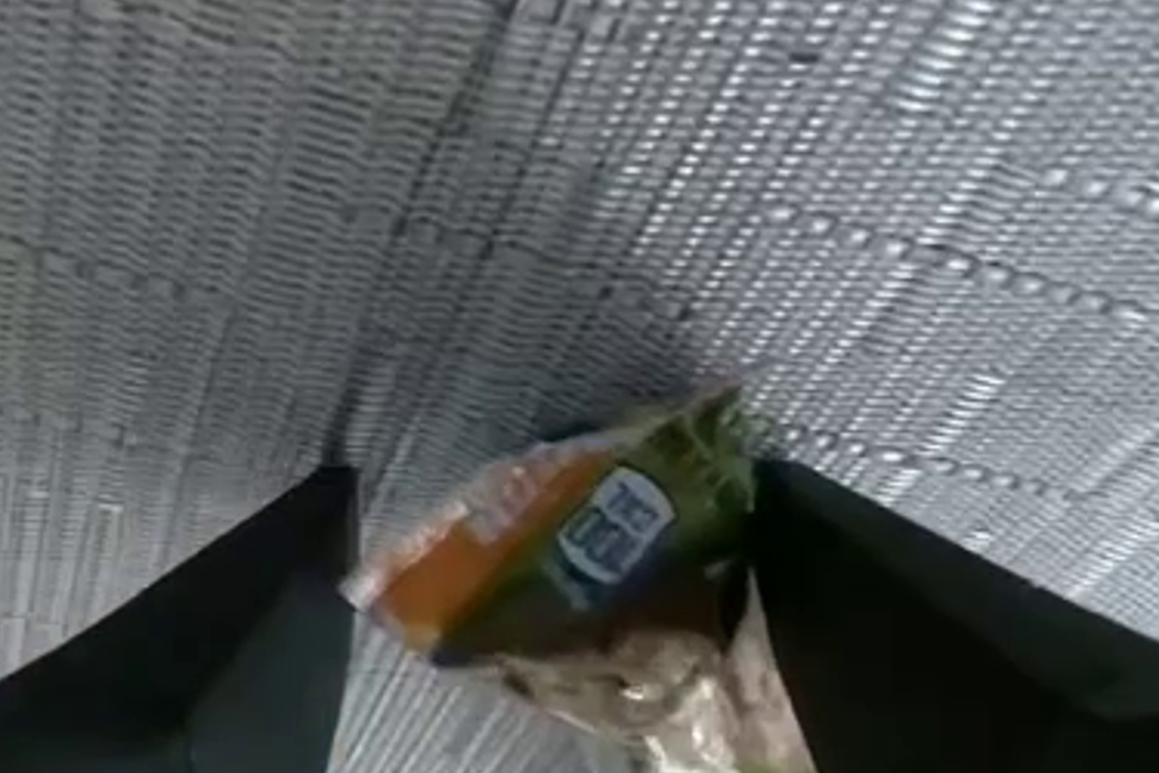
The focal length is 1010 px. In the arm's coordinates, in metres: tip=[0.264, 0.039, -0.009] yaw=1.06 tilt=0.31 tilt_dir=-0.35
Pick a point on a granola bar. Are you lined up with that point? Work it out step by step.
Granola bar: pixel (585, 542)
Where the gripper would land: (554, 503)
Error right in the image ≈ 0.000 m
Error up in the image ≈ 0.009 m (measured parallel to the ground, though from here the point appears below the landing spot)
Image right, in the arm's axes = (cos(yaw), sin(yaw)) = (cos(1.06), sin(1.06)) = (0.489, 0.872)
Image up, in the arm's axes = (-sin(yaw), cos(yaw)) = (-0.872, 0.489)
Move = error right × image right + error up × image up = 0.000 × (0.489, 0.872) + 0.009 × (-0.872, 0.489) = (-0.008, 0.004) m
Goal = tip + move = (0.264, 0.039) + (-0.008, 0.004) = (0.256, 0.043) m
Length of the move = √((-0.008)² + 0.004²) = 0.009 m
Lined up (within 0.02 m)? 0.009 < 0.02, so yes
